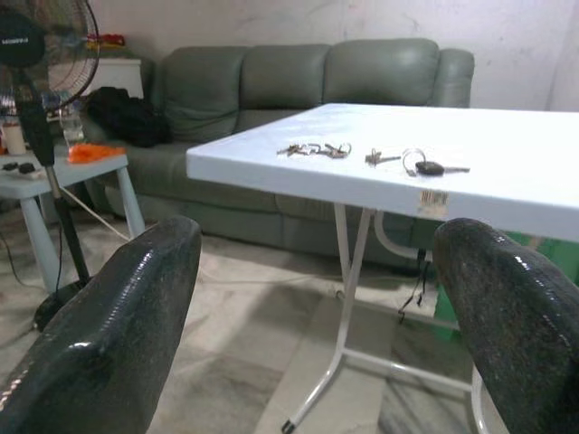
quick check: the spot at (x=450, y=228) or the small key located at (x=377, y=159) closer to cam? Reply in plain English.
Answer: The spot at (x=450, y=228) is in front.
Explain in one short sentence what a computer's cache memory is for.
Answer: It keeps frequently used data close to the processor so it can be reached faster.
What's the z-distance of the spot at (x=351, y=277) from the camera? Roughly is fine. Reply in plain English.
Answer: 959 mm.
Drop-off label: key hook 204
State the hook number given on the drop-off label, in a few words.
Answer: Key hook 204
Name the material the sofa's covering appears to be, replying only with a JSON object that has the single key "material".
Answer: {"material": "leather"}
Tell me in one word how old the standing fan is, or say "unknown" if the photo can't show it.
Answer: Unknown
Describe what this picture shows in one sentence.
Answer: Two dark gripper fingers frame a room where bunches of keys lie on a white folding table, with a greyish-green sofa behind it and a standing fan to the left.
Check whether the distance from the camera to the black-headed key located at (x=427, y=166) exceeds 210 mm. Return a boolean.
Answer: True
